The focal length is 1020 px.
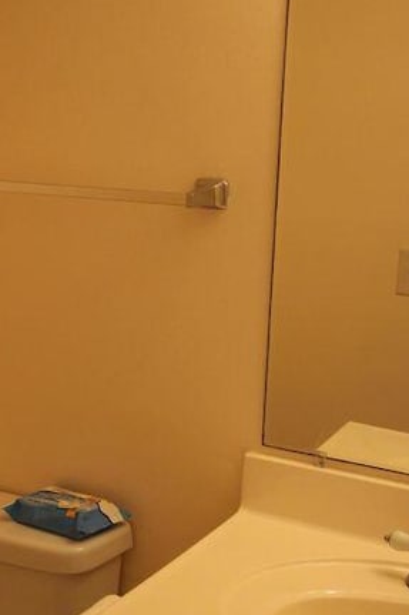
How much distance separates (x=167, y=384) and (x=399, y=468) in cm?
44

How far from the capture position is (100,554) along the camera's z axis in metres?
1.79

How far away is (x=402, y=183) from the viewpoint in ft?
5.30

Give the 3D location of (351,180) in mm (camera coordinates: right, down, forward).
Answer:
(231, -200, 1649)

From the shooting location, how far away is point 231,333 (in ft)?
5.84

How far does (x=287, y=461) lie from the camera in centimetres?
175

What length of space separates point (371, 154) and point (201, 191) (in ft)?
0.94

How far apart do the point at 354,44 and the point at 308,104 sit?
0.11 meters

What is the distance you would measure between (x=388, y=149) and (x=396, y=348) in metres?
0.31

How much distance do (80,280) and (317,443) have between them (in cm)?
54

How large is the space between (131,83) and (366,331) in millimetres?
600

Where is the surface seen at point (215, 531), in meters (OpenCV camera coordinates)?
(0.02, 0.37, 1.67)

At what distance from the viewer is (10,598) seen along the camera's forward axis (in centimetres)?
181

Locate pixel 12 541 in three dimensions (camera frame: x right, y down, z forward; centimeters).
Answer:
(-34, 41, 178)

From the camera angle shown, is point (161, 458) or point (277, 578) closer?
point (277, 578)

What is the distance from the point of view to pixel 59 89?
74.4 inches

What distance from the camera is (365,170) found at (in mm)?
1640

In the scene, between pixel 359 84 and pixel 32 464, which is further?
pixel 32 464

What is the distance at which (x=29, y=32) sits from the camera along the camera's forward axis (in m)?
1.91

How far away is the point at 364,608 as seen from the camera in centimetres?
149
